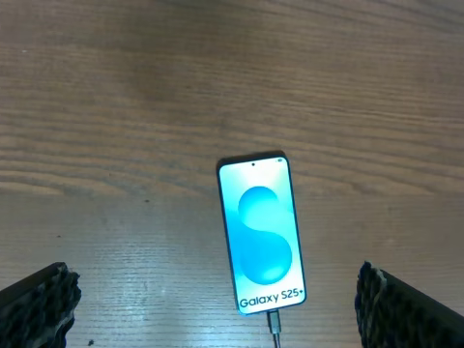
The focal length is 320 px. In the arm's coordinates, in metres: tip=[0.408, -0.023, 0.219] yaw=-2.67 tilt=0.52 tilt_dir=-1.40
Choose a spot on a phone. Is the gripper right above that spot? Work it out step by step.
Phone: pixel (259, 214)
Spot straight below the gripper: (181, 215)
Offset right in the picture ≈ 0.078 m
Offset up in the picture ≈ 0.002 m
Picture right, in the arm's axes = (cos(yaw), sin(yaw)) = (cos(-2.67), sin(-2.67)) = (-0.891, -0.454)
Picture up, in the arm's axes = (-sin(yaw), cos(yaw)) = (0.454, -0.891)
Move = offset right · picture right + offset up · picture up = 0.078 · (-0.891, -0.454) + 0.002 · (0.454, -0.891) = (-0.069, -0.037) m
New position = tip + move = (0.408, -0.023) + (-0.069, -0.037) = (0.339, -0.060) m
Distance to move = √((-0.069)² + (-0.037)²) = 0.078 m
Lined up (within 0.02 m)? 0.078 ≥ 0.02, so no
